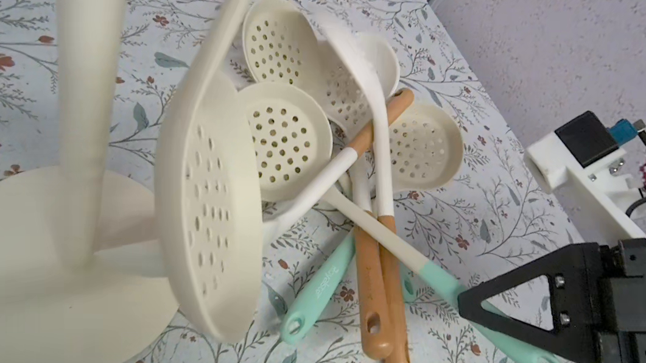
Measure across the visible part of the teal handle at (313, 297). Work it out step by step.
Physical size ≈ 10.3 cm
Opposite edges: (284, 341), (353, 238)
Size in the image = √((353 − 284)² + (341 − 238)²) = 124 px
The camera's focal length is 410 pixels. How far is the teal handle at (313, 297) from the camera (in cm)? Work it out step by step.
Depth = focal length × physical size / size in the image = 410 × 10.3 / 124 = 34.1 cm
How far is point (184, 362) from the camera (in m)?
0.269
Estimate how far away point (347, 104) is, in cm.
45.3
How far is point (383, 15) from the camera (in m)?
0.652
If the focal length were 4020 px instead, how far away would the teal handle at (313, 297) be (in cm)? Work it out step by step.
Depth = focal length × physical size / size in the image = 4020 × 10.3 / 124 = 333.9 cm
